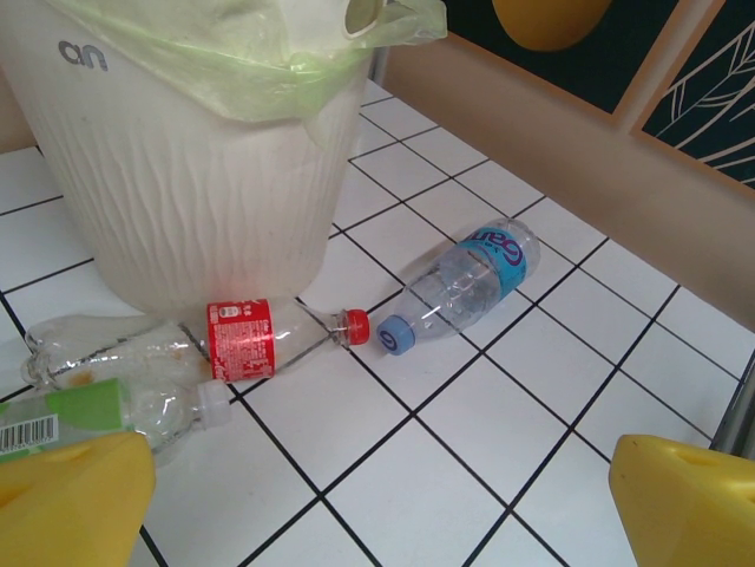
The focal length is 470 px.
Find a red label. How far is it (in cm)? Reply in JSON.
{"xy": [237, 340], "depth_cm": 33.5}
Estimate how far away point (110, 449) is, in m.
0.082
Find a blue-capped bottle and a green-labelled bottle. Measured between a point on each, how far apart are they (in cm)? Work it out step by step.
Blue-capped bottle: pixel (466, 284), depth: about 41.8 cm
Green-labelled bottle: pixel (83, 412), depth: about 27.9 cm
Difference across the image: about 26.9 cm
Depth difference = 41.8 - 27.9 = 13.9 cm
Total distance = sqrt(difference across the image^2 + depth difference^2) = sqrt(26.9^2 + 13.9^2) = 30.3 cm
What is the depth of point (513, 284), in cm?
44.6
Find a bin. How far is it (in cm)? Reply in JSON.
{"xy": [201, 178], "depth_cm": 28.3}
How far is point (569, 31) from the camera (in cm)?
59.8
